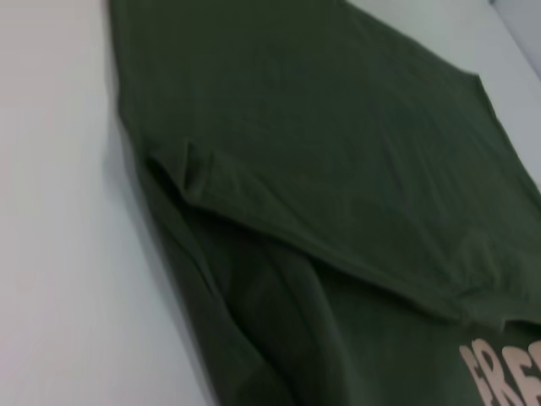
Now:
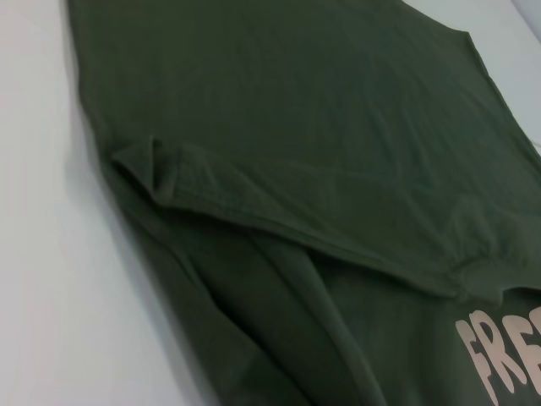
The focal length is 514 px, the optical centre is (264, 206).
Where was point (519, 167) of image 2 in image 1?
[524, 207]
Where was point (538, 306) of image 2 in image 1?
[537, 340]
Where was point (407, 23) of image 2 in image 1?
[420, 63]
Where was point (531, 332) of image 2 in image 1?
[529, 365]
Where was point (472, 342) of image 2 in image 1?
[475, 368]
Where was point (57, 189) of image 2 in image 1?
[94, 185]
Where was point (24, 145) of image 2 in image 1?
[66, 142]
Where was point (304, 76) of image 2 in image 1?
[323, 103]
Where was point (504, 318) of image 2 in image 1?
[504, 349]
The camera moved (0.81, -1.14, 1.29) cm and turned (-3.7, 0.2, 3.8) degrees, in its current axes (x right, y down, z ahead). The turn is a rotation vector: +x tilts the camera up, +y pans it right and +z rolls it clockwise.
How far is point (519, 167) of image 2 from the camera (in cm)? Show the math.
Same point in image 1: (524, 207)
Lens distortion: small
With the camera's turn undone = (524, 207) rotated by (3.7, -0.2, -3.8) degrees = (521, 157)
Disparity in y = 157 - 167 = -10 px
Pixels from centre = 157 - 206 = -49 px
Depth = (focal length * move down - pixels from centre * move ahead) / disparity = (514 * (-1.14) - (-49) * 1.29) / (-10) = (-585.96 - (-63.21)) / (-10) = -522.75 / (-10) = 52.3 cm
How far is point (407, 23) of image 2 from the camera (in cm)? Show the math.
Same point in image 1: (420, 63)
Lens distortion: small
With the camera's turn undone = (420, 63) rotated by (3.7, -0.2, -3.8) degrees = (410, 16)
Disparity in y = 16 - 23 = -7 px, too small to triangulate
Depth ≈ 54.3 cm
